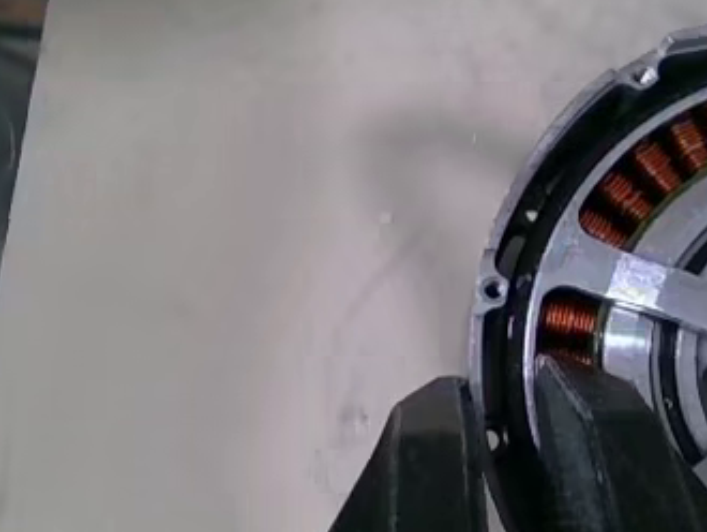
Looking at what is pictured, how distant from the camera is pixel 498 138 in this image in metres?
0.146

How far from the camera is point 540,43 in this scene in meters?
0.149

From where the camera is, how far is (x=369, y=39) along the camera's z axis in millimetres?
155

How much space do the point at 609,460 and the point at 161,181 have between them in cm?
10.6

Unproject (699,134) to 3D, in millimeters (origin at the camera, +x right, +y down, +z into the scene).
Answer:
(47, -18, 112)

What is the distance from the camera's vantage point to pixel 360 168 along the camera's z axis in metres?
0.149

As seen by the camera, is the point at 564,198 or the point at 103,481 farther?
the point at 103,481

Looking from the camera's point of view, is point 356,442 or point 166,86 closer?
point 356,442

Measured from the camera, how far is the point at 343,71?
154mm

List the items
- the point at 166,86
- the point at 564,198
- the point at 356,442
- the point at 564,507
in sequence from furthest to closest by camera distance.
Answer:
the point at 166,86, the point at 356,442, the point at 564,198, the point at 564,507

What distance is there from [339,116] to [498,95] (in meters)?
0.028

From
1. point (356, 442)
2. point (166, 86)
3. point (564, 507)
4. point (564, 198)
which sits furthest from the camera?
point (166, 86)

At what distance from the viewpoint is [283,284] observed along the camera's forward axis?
0.146 metres

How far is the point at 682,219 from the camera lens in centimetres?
10.9

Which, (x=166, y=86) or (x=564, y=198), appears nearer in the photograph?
(x=564, y=198)

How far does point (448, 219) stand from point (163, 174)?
0.170ft

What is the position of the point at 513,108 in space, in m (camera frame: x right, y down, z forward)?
(0.028, -0.027, 0.147)

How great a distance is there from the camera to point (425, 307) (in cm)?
14.0

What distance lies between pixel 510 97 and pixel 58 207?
0.272 feet

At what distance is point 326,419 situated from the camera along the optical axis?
0.138 meters

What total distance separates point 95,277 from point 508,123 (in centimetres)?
7.7

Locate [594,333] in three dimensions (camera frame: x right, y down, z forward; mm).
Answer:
(31, 9, 106)

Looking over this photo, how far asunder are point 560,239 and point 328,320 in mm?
48
